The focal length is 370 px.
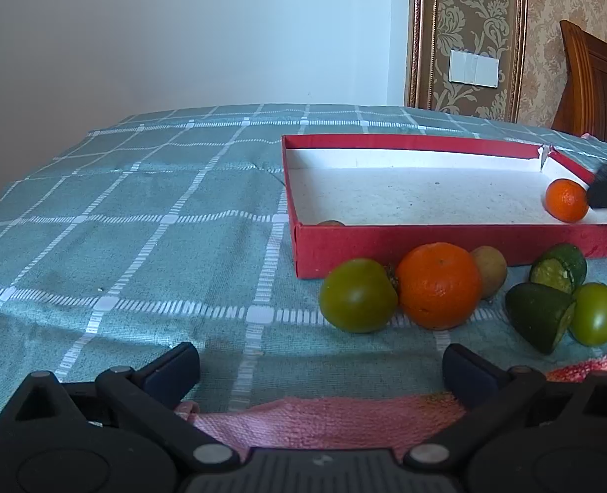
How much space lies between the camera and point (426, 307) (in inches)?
6.27

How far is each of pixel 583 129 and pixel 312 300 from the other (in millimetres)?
1229

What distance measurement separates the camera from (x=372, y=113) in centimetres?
60.7

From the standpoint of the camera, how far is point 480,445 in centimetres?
6.0

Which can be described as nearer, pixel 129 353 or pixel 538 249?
pixel 129 353

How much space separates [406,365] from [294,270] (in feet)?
0.29

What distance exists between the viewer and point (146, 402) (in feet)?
0.25

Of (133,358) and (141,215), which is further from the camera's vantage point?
(141,215)

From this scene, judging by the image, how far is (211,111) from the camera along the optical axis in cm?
64.8

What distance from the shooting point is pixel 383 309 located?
0.519 feet

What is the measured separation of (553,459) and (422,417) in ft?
0.23

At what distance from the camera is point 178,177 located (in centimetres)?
34.7

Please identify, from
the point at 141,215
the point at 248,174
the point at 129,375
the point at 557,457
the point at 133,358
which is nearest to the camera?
the point at 557,457

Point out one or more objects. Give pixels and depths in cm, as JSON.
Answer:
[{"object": "checked teal cloth", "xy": [134, 242], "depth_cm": 24.4}, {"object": "green tomato", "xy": [358, 295], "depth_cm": 15.6}, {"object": "box", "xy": [423, 232], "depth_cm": 19.0}, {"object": "brown fruit", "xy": [489, 267], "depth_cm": 18.0}, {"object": "pink towel", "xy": [332, 423], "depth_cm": 11.4}]

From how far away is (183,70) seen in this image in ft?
2.60

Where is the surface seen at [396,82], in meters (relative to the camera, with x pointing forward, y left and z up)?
(0.874, -0.237, 0.429)

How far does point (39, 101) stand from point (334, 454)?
1039mm

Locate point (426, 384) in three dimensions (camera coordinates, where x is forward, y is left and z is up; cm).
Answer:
(14.1, -5.1, -5.8)
